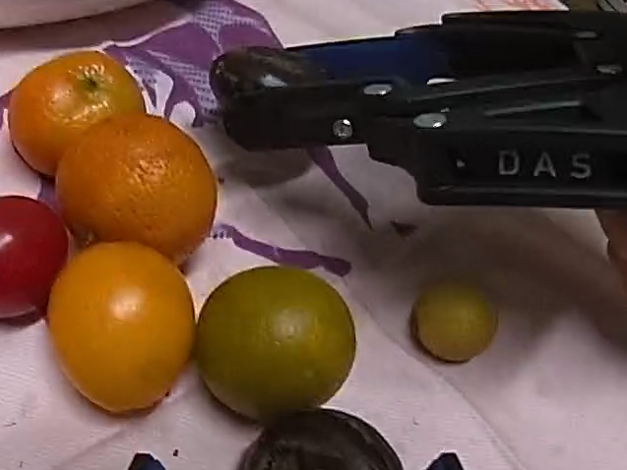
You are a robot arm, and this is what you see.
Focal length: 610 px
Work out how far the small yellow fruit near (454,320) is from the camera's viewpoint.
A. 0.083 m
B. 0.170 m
B

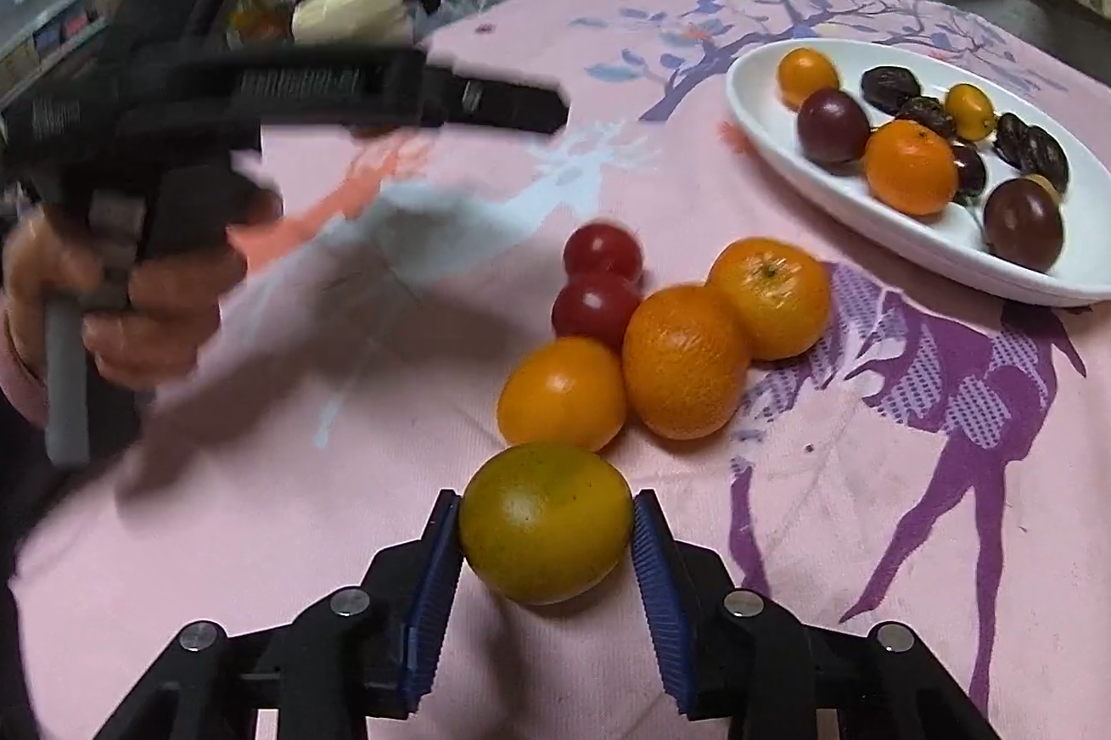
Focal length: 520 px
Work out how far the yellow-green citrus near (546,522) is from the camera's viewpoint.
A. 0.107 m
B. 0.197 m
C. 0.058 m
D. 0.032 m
A

